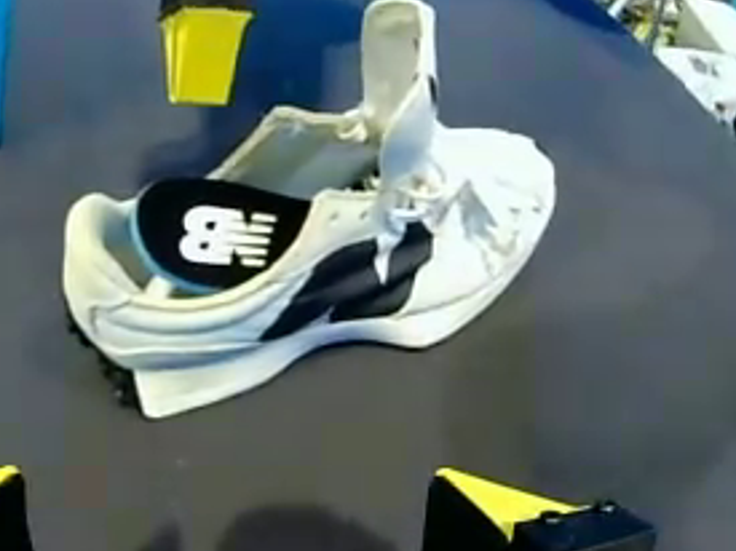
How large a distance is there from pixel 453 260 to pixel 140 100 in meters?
0.29

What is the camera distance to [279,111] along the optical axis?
0.859 ft

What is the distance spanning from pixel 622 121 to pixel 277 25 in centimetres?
32.5

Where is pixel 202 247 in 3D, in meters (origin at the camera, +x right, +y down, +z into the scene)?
(-0.072, -0.012, 0.240)

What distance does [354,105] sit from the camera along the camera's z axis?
0.43 m

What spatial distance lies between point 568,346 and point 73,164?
0.37 meters

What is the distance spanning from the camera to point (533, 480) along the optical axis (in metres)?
0.29

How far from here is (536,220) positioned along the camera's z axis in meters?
0.31

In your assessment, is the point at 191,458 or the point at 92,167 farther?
the point at 92,167

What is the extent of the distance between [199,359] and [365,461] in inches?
3.96

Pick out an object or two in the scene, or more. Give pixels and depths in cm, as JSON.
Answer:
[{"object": "shoe", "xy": [301, 239], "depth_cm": 23.6}]

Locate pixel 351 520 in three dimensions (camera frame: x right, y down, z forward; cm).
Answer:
(-0.3, 12.2, 26.7)

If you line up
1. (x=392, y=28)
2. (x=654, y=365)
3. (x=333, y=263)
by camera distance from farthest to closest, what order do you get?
1. (x=654, y=365)
2. (x=333, y=263)
3. (x=392, y=28)

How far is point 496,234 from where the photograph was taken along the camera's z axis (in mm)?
303

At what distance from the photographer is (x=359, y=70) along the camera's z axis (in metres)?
0.46

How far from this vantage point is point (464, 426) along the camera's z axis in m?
0.30

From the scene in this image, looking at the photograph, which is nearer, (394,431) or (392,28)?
(392,28)

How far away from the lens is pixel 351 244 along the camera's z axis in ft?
0.83
